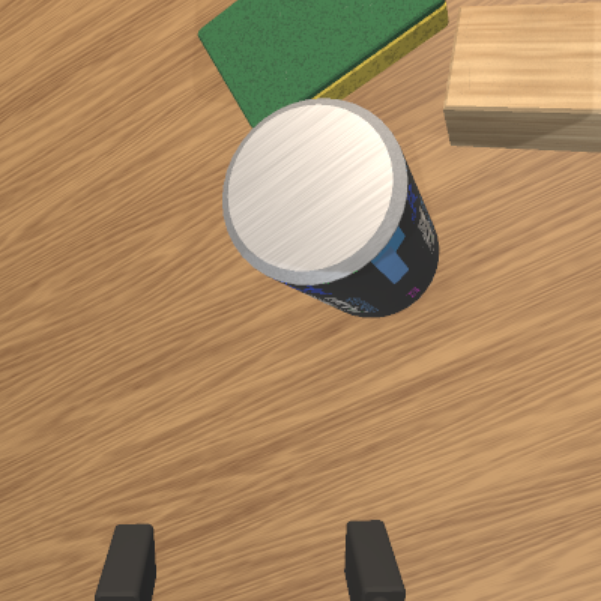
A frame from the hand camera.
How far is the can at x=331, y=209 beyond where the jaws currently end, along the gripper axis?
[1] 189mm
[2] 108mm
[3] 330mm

[2] 108mm

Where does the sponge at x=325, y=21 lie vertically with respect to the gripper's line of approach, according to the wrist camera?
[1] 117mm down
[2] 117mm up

[2] 117mm up

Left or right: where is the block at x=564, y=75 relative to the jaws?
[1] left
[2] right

[2] right

